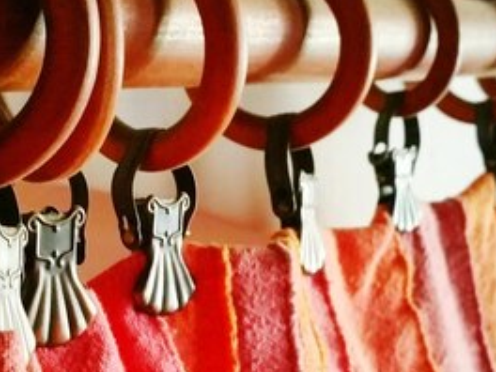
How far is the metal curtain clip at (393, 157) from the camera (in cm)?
47.1
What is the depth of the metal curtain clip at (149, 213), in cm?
32.3
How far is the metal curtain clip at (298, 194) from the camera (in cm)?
39.3
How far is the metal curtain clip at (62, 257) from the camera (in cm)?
28.2
